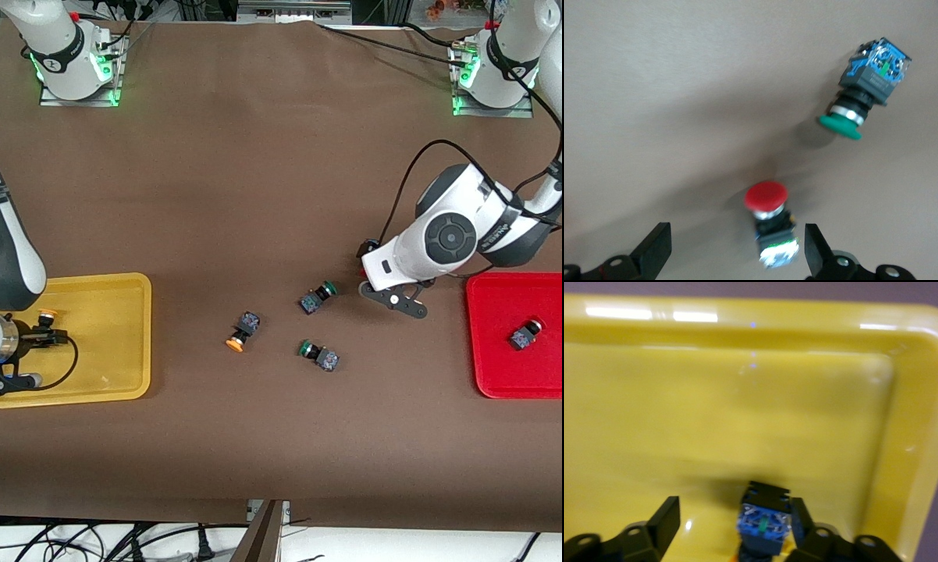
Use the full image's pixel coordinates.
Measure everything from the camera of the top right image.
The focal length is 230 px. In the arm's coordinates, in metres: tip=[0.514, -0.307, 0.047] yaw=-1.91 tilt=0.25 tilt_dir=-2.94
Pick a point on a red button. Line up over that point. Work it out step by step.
Red button: at (770, 218)
Going straight down, the gripper lands at: (734, 190)
Offset right in the image ≈ 0.030 m
Offset up in the image ≈ -0.016 m
Image right, in the arm's axes = (cos(yaw), sin(yaw)) = (cos(-1.91), sin(-1.91)) = (-0.333, -0.943)
Image up, in the arm's axes = (-sin(yaw), cos(yaw)) = (0.943, -0.333)
Move = offset right · image right + offset up · image up = 0.030 · (-0.333, -0.943) + (-0.016) · (0.943, -0.333) = (-0.025, -0.023) m
Goal = tip + move = (0.514, -0.307) + (-0.025, -0.023) = (0.489, -0.330) m
Length of the move = √((-0.025)² + (-0.023)²) = 0.034 m
Lined up to begin with (within 0.02 m)? 0.034 ≥ 0.02, so no
